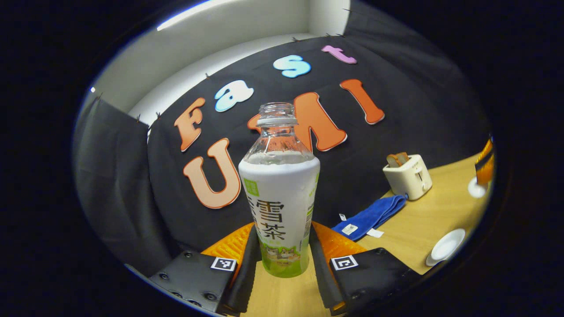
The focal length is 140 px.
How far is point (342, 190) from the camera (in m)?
0.503
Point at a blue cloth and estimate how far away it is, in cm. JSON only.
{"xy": [369, 219], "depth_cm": 39.0}
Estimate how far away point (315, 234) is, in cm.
10.9
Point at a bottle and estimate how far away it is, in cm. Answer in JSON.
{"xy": [279, 165], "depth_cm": 8.0}
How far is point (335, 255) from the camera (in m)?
0.073
